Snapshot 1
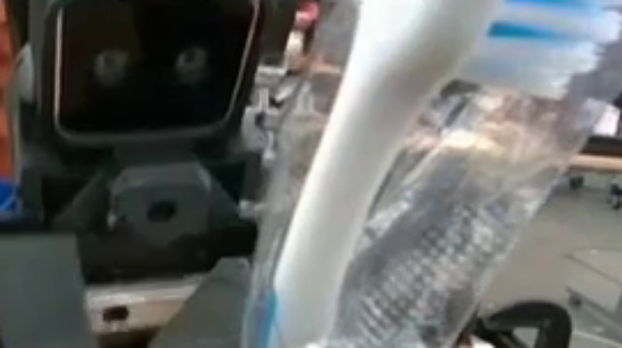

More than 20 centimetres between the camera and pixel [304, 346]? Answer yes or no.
no

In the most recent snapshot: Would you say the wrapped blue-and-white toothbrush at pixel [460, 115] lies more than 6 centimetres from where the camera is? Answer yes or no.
yes

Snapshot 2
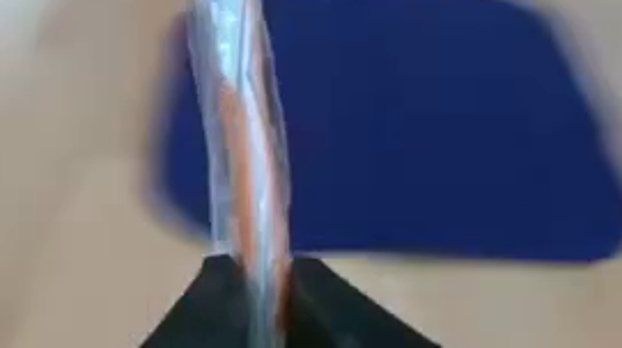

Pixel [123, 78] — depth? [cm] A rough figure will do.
34 centimetres

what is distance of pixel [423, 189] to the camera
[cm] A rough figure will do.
30 centimetres

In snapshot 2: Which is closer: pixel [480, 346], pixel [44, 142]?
pixel [480, 346]

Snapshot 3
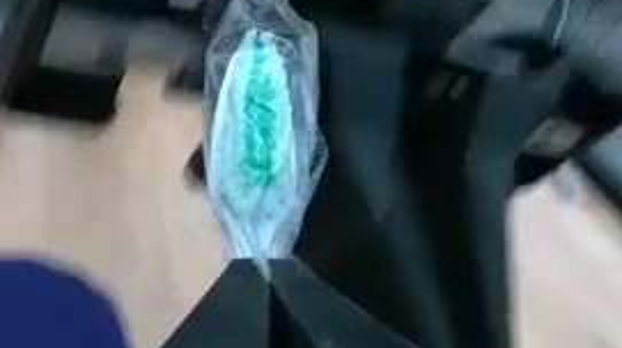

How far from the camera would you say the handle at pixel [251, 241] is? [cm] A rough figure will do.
11 centimetres

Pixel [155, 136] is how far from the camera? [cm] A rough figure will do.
48 centimetres

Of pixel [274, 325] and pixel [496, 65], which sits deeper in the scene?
pixel [496, 65]

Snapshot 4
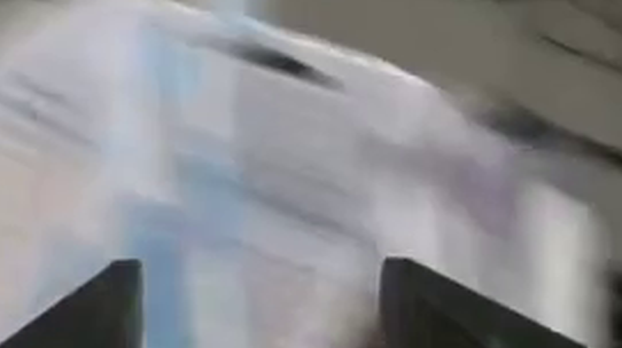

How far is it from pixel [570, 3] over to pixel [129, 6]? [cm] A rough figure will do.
189 centimetres

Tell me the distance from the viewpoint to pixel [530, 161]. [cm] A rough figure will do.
22 centimetres

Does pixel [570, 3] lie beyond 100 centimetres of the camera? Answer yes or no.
yes

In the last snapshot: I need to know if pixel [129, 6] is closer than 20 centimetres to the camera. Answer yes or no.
no

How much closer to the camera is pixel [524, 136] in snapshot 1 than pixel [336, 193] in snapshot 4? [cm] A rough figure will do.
19 centimetres

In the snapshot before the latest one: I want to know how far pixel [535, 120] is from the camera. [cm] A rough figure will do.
19 centimetres

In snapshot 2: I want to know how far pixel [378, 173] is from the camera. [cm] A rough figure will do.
30 centimetres

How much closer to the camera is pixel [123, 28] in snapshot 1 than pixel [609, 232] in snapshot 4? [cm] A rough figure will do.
130 centimetres

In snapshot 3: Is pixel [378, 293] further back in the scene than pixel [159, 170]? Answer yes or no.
no

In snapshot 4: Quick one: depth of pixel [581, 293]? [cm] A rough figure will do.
21 centimetres

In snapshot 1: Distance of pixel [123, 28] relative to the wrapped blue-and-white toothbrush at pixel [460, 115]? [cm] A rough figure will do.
10 centimetres

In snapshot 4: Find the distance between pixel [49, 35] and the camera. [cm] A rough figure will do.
26 centimetres

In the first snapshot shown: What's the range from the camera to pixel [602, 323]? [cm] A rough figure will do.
309 centimetres

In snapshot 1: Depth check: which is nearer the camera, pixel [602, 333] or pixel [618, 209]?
pixel [602, 333]

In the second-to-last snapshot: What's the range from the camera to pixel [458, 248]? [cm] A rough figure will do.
18 centimetres

